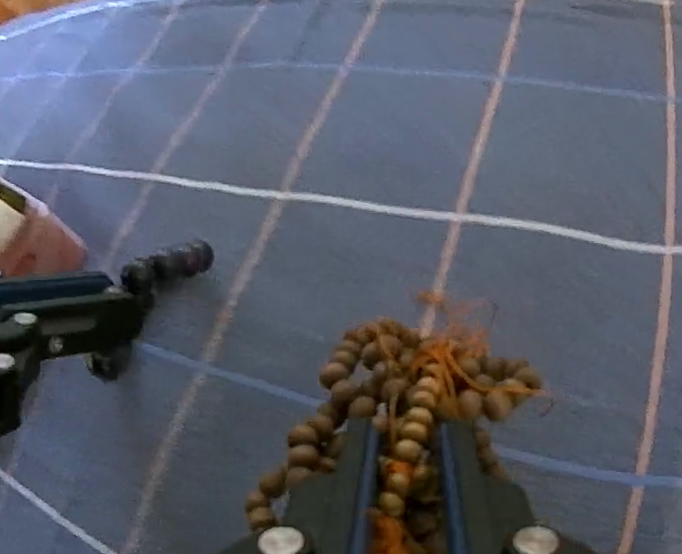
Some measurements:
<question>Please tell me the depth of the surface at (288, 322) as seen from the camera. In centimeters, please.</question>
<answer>approx. 23.2 centimeters</answer>
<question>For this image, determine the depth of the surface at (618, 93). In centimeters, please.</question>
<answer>approx. 24.1 centimeters</answer>
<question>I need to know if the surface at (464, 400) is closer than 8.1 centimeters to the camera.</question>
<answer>nope</answer>
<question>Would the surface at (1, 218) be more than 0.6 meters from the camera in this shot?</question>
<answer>nope</answer>
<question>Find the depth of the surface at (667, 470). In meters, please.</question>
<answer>approx. 0.156 meters</answer>
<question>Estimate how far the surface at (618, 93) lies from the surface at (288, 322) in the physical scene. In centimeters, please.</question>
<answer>approx. 19.4 centimeters</answer>
